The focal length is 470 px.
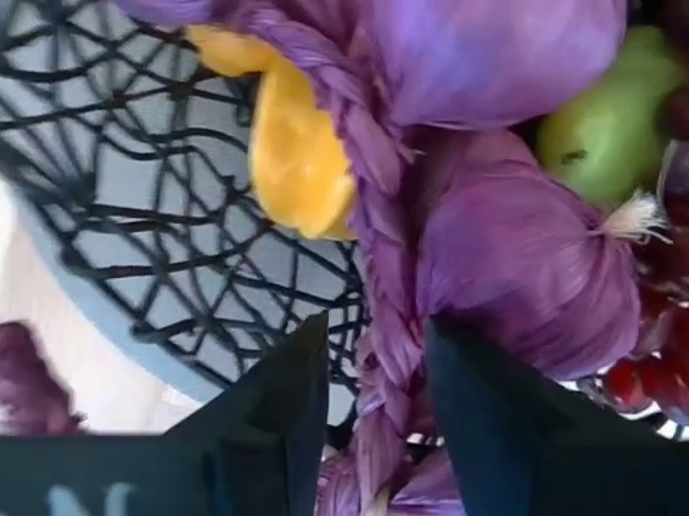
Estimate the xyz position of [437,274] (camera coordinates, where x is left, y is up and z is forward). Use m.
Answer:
(-0.020, -0.004, 0.105)

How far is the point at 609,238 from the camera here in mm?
100

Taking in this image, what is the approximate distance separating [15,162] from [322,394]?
9.4 cm

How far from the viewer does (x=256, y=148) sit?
167 millimetres

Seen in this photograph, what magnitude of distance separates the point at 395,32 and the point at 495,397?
0.281 ft

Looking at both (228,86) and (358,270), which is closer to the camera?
(228,86)

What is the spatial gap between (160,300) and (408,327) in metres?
0.077

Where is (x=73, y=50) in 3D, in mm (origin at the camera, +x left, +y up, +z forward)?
(86, 66, 143)

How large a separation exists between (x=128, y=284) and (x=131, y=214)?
0.026m

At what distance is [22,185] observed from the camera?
0.364 feet

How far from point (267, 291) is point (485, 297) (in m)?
0.108

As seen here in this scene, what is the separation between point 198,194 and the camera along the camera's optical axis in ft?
0.607

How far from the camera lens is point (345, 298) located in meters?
0.213

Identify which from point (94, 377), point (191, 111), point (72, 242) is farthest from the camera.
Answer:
point (94, 377)

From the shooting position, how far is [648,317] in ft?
0.479

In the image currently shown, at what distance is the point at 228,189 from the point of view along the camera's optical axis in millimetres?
196

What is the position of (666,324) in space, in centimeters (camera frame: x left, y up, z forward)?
(-9.8, -2.0, 14.4)

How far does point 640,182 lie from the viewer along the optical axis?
0.507ft

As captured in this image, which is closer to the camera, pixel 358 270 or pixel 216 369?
pixel 216 369

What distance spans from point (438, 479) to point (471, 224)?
0.060 meters

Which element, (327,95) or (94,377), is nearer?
(327,95)

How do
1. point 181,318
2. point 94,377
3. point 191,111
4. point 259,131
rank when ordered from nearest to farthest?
point 181,318
point 259,131
point 191,111
point 94,377

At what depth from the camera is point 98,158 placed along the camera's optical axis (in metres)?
0.144
